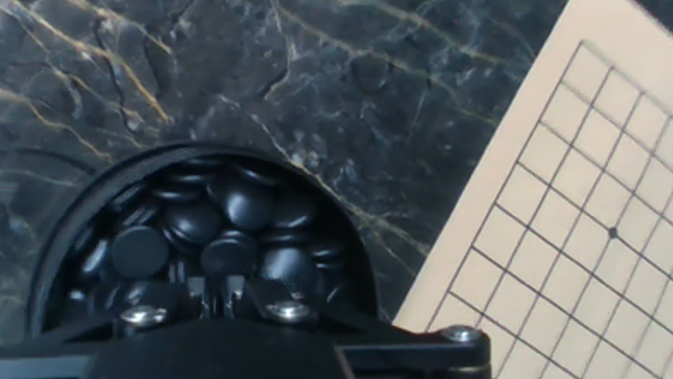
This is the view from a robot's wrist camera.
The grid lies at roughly 15 inches from the camera.
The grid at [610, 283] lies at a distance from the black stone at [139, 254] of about 10 inches.
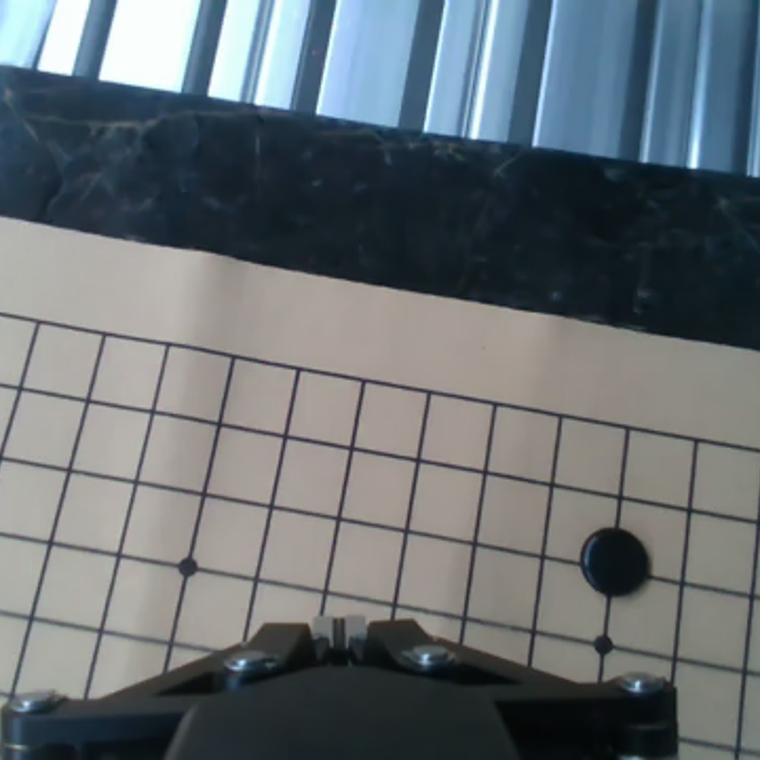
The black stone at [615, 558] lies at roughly 12 inches from the camera.
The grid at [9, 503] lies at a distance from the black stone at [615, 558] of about 8 inches.
